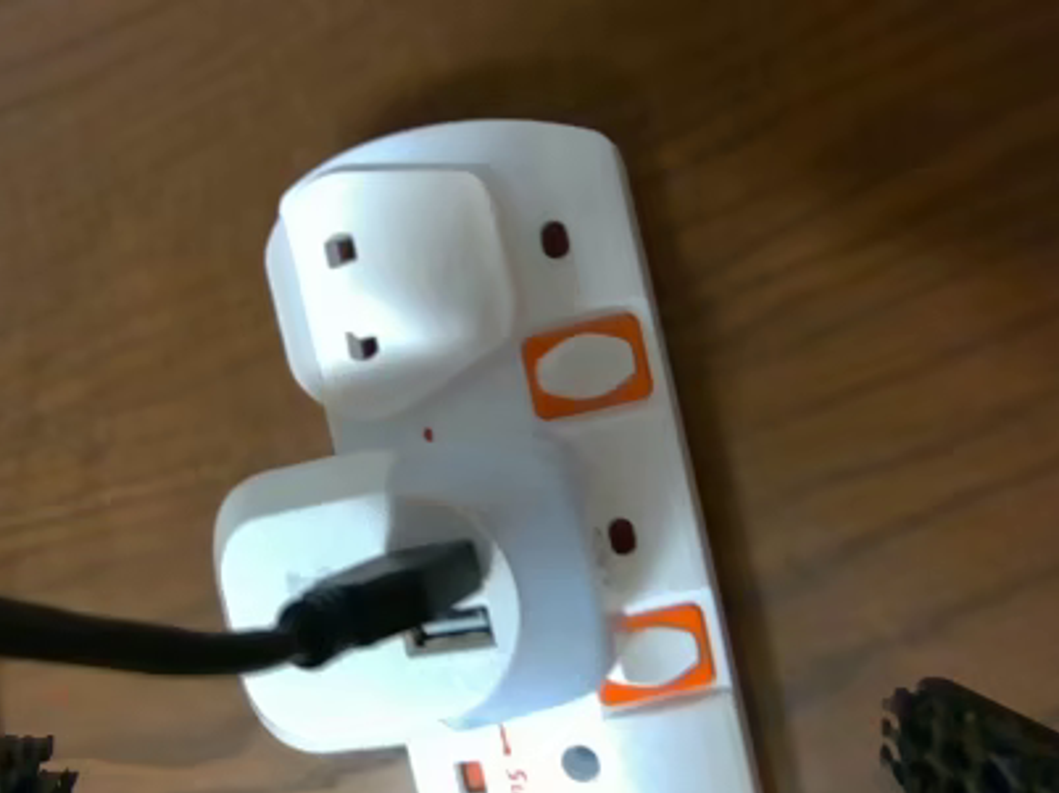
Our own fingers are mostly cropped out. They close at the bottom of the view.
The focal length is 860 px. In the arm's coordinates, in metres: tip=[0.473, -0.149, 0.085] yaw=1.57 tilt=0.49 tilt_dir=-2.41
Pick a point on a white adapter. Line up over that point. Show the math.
White adapter: at (486, 667)
Going straight down, the gripper lands at: (519, 686)
Offset right in the image ≈ -0.005 m
Offset up in the image ≈ 0.003 m
Image right, in the arm's axes = (cos(yaw), sin(yaw)) = (cos(1.57), sin(1.57)) = (0.001, 1.000)
Image up, in the arm's axes = (-sin(yaw), cos(yaw)) = (-1.000, 0.001)
Move = offset right × image right + offset up × image up = -0.005 × (0.001, 1.000) + 0.003 × (-1.000, 0.001) = (-0.003, -0.005) m
Goal = tip + move = (0.473, -0.149) + (-0.003, -0.005) = (0.470, -0.154) m
Length of the move = √((-0.003)² + (-0.005)²) = 0.006 m
Already lined up (within 0.02 m)? 0.006 < 0.02, so yes
